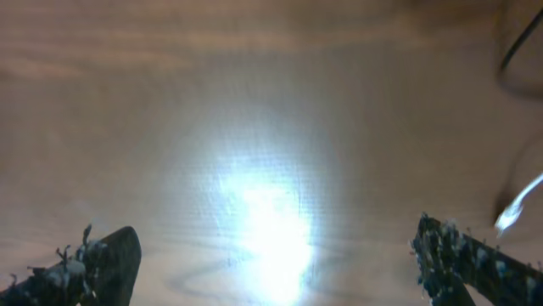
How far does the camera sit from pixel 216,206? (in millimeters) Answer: Roughly 256 millimeters
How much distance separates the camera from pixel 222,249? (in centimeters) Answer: Roughly 27.1 centimeters
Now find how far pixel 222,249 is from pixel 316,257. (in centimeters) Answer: Roughly 9.1 centimeters
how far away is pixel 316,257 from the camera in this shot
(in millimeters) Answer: Roughly 259 millimeters
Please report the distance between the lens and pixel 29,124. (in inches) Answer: Roughly 10.1 inches
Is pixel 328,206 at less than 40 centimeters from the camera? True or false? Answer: True
